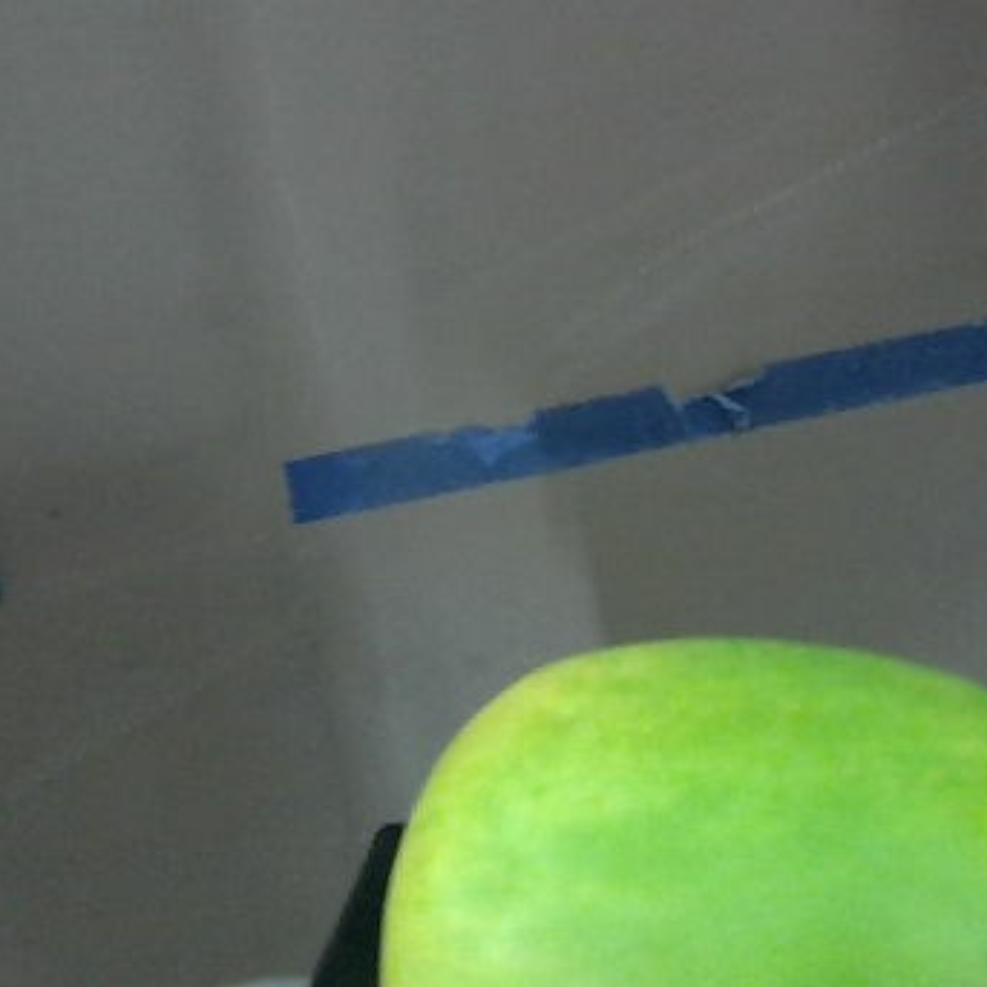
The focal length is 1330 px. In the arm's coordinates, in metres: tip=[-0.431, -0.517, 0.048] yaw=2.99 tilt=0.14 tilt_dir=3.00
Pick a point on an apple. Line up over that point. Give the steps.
Apple: at (692, 858)
Spot straight below the gripper: (677, 711)
Gap right in the picture: about -0.010 m
Gap up in the picture: about 0.016 m, after correcting for the viewing angle (in raw pixels, the point is below the landing spot)
Picture right, in the arm's axes = (cos(yaw), sin(yaw)) = (cos(2.99), sin(2.99)) = (-0.989, 0.151)
Picture up, in the arm's axes = (-sin(yaw), cos(yaw)) = (-0.151, -0.989)
Move = gap right * picture right + gap up * picture up = -0.010 * (-0.989, 0.151) + 0.016 * (-0.151, -0.989) = (0.007, -0.017) m
New position = tip + move = (-0.431, -0.517) + (0.007, -0.017) = (-0.424, -0.534) m
Distance to move = sqrt(0.007^2 + (-0.017)^2) = 0.018 m
Lined up before moving (within 0.02 m)? 0.018 < 0.02, so yes
